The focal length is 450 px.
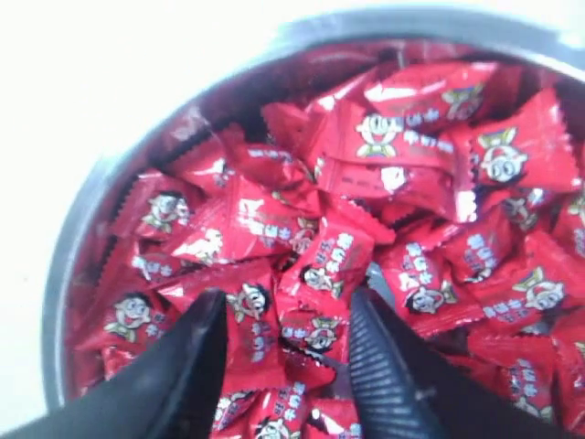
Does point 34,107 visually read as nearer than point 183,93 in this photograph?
No

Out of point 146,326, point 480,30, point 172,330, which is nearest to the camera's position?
point 172,330

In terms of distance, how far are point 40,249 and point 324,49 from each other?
6.05 inches

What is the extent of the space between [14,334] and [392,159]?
192mm

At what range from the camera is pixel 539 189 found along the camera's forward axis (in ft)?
0.458

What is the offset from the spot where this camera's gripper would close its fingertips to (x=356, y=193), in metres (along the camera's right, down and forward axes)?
(0.020, -0.034, 0.012)

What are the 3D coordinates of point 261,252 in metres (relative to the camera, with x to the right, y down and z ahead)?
(-0.010, 0.019, 0.159)

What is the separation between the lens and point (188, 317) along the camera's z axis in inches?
3.79

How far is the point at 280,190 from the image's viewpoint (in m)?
0.147

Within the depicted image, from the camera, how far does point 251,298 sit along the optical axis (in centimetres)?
15.9

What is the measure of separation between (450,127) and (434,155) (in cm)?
1.7

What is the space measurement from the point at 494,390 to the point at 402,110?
0.096 meters

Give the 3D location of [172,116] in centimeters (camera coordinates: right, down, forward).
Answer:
(-3.7, -2.6, 14.1)

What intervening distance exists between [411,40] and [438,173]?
0.037 metres

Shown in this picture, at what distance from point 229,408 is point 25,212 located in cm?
12.3

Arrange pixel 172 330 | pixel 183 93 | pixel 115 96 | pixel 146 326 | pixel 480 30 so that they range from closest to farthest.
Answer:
pixel 172 330 < pixel 480 30 < pixel 183 93 < pixel 146 326 < pixel 115 96

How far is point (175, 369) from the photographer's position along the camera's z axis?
0.077 meters

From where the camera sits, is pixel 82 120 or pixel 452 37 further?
pixel 82 120

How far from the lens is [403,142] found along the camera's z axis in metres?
0.129

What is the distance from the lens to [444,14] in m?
0.119

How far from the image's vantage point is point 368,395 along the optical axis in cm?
9.8

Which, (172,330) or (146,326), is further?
(146,326)

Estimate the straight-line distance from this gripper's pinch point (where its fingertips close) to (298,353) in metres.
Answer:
0.059

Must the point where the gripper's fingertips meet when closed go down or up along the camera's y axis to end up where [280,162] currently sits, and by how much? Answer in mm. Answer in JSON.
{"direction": "up", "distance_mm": 44}

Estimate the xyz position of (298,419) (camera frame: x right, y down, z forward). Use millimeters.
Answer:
(3, 81, 167)

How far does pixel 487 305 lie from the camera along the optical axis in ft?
0.509

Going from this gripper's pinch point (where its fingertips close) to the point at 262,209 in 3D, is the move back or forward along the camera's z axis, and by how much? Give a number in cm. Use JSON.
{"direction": "forward", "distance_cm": 3.4}
